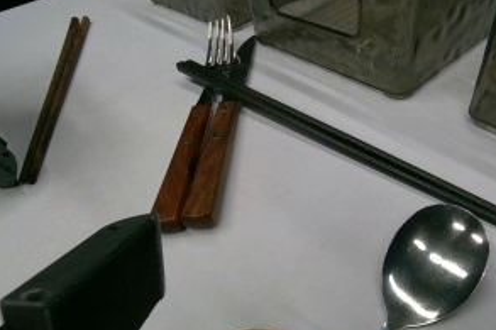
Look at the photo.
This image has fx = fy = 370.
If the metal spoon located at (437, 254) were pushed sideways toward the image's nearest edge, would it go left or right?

Right

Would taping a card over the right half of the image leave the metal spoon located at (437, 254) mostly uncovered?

No

